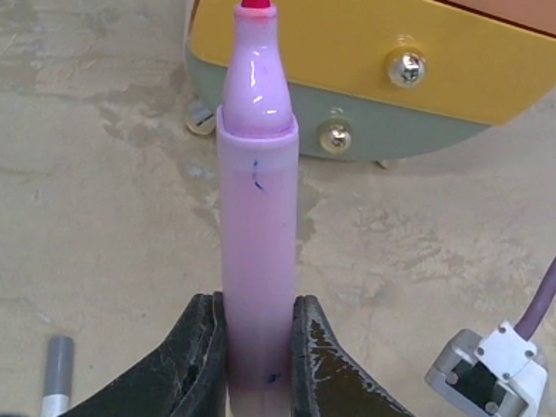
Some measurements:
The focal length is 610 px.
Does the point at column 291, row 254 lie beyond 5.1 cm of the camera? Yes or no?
yes
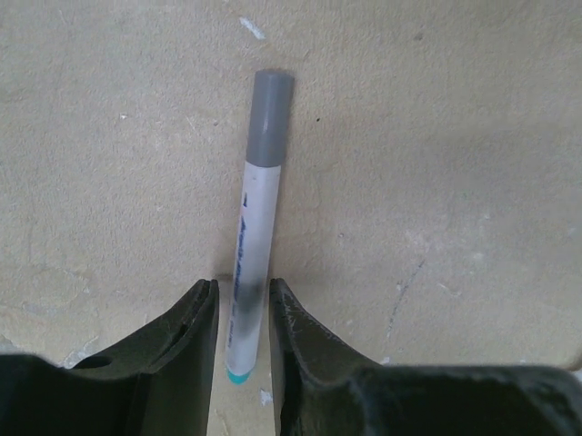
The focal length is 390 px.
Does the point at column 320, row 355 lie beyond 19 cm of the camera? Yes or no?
no
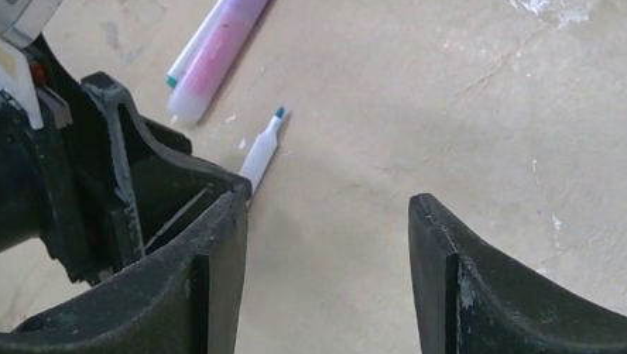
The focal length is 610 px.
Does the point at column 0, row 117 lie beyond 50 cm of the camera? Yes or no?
no
